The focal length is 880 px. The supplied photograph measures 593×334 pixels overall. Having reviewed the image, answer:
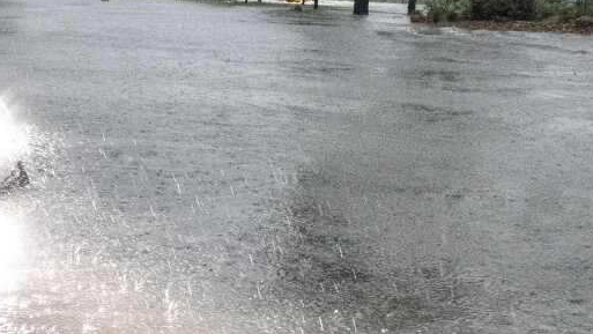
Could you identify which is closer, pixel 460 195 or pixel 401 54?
pixel 460 195

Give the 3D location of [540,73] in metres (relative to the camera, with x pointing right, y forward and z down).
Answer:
(3.83, 15.35, -1.51)

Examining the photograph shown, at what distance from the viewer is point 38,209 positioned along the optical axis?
486cm

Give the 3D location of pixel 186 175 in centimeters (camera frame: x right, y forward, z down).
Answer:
(-77, 613, 6)

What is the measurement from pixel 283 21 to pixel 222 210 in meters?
28.9

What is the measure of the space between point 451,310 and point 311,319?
62 cm

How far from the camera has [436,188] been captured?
6146 mm

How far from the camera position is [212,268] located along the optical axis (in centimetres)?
414

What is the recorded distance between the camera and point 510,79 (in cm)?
1415

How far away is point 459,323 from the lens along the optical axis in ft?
12.2

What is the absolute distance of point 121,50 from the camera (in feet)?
55.9

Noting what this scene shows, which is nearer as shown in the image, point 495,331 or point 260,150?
point 495,331

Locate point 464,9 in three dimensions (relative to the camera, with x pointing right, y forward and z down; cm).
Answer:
(581, 3343, -563)

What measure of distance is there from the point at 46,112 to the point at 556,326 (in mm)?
6148

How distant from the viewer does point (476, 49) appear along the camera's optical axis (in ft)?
68.2

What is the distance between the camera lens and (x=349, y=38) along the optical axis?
76.7ft

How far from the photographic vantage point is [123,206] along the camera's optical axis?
5.14 metres

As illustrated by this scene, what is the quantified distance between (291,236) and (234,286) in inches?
35.7

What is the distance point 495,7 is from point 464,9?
3.50 ft

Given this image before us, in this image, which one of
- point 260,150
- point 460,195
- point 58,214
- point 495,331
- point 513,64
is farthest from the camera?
point 513,64

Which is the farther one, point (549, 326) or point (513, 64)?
point (513, 64)

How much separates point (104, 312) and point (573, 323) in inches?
74.2

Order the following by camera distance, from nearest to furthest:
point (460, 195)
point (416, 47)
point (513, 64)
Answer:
1. point (460, 195)
2. point (513, 64)
3. point (416, 47)
